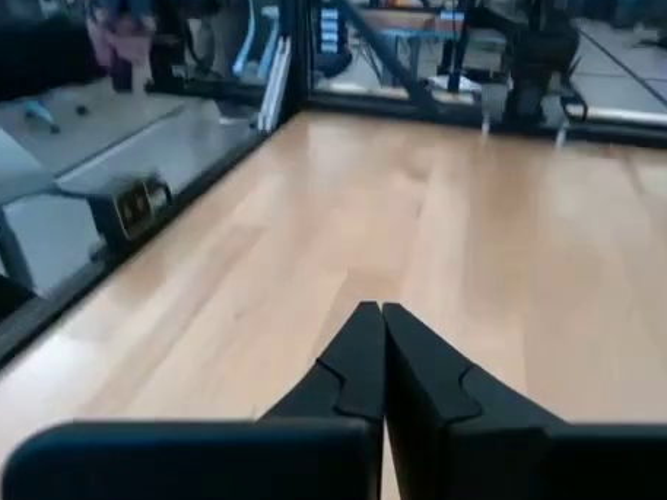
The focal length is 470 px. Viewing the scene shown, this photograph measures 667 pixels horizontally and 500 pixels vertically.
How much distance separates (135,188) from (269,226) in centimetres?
12.6

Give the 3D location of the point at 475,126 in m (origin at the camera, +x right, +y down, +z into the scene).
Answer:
(0.217, -0.190, 0.722)

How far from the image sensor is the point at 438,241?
17.70 inches

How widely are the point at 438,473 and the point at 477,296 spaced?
33.3 centimetres

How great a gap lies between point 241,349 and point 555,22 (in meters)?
0.591

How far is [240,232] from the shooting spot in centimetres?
45.7

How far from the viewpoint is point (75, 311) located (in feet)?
1.180

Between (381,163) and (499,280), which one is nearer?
(499,280)

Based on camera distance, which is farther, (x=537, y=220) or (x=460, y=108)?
(x=460, y=108)

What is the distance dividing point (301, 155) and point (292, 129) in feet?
0.354

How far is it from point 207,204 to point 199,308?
0.172 metres

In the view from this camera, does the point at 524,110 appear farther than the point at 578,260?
Yes

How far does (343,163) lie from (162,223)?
238 millimetres

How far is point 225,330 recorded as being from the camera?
34.5 centimetres

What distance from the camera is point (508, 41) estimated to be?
673mm

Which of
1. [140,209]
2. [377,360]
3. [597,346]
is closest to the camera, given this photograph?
[377,360]

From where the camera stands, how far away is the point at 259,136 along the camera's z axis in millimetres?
676

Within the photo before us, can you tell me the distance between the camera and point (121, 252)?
1.372 ft

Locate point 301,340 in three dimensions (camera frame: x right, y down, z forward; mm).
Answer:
(-23, 64, 338)

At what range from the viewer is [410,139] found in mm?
681

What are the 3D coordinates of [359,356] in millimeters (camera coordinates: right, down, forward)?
(4, 17, 78)

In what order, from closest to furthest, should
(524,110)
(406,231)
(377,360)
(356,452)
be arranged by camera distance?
(356,452), (377,360), (406,231), (524,110)

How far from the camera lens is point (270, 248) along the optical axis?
0.436 meters
